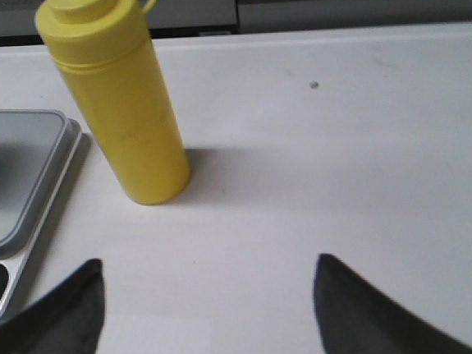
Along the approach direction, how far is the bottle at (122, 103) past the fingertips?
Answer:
about 14.4 cm
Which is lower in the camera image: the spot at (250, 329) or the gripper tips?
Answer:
the spot at (250, 329)
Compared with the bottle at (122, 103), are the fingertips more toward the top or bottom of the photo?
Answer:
bottom
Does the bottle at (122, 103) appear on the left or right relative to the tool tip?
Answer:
left
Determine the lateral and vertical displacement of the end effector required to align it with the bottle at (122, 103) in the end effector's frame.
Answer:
left by 5.6 cm; up by 2.7 cm
